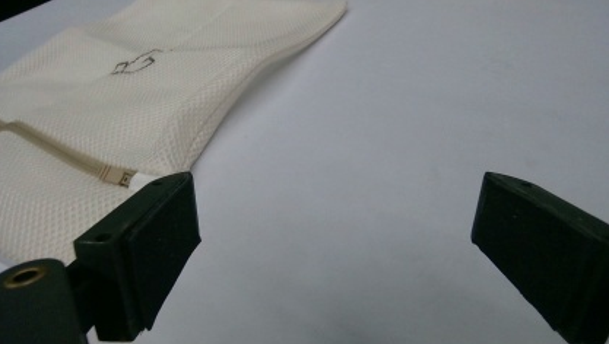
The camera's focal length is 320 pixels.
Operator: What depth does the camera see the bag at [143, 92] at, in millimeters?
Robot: It's about 276 mm away.
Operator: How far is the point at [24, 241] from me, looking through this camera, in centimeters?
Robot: That's 18.4 cm.
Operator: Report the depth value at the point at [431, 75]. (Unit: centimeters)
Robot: Close to 26.0 cm.
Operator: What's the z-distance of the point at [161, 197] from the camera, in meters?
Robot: About 0.078 m.
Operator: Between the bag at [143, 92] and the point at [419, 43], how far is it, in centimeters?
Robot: approx 25.3 cm
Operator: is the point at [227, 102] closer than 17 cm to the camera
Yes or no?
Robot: no
